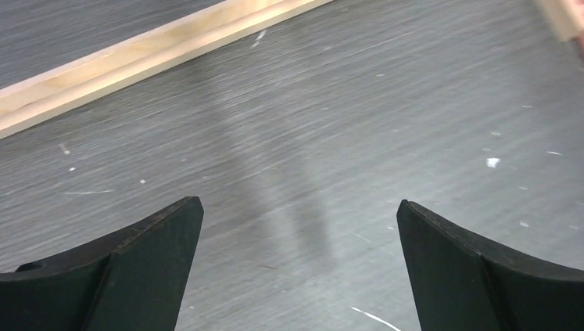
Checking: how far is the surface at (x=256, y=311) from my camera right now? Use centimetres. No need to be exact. 27 centimetres.
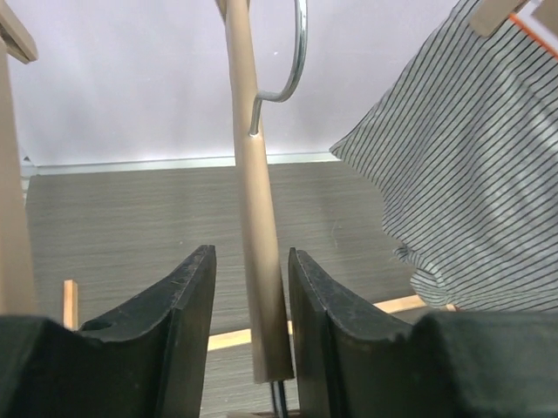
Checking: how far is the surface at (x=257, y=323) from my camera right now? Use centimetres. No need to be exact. 14 centimetres.
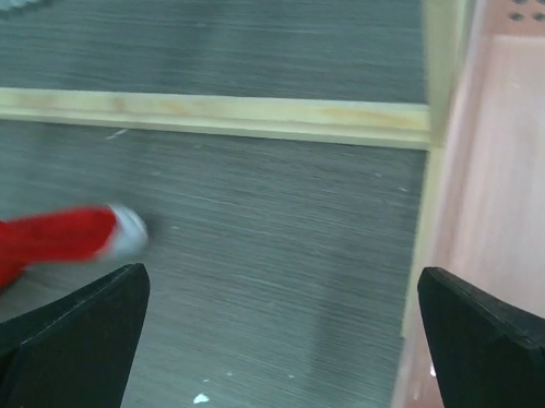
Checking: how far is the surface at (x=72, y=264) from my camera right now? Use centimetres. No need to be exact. 40 centimetres.
